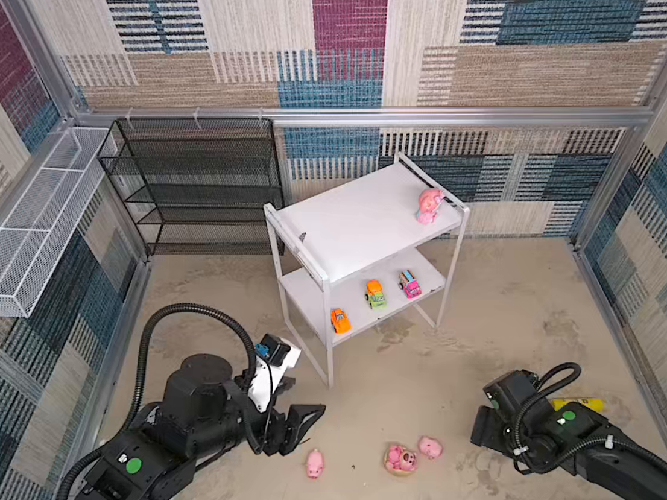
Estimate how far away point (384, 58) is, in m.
0.890
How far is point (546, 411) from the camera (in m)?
0.652
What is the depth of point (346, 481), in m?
0.854
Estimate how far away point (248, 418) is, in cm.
57.1
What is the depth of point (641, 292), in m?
1.029
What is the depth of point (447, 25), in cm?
84.3
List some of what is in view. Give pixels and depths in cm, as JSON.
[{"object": "green toy car", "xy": [374, 294], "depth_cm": 88.2}, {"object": "pink bear donut toy", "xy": [400, 461], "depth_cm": 83.7}, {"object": "pink toy truck", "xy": [412, 289], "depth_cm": 89.8}, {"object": "white wire basket", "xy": [8, 277], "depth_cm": 71.8}, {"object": "black wire rack", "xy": [189, 184], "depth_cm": 112.0}]
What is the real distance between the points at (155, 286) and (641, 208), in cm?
116.2
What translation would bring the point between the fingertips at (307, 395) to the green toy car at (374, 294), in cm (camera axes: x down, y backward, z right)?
-14.6, -20.6, 11.3
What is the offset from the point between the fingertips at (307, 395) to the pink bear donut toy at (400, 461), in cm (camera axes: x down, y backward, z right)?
15.8, -16.1, 15.7
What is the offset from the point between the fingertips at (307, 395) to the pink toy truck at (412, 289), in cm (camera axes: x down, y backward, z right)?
-15.5, -22.2, 18.8
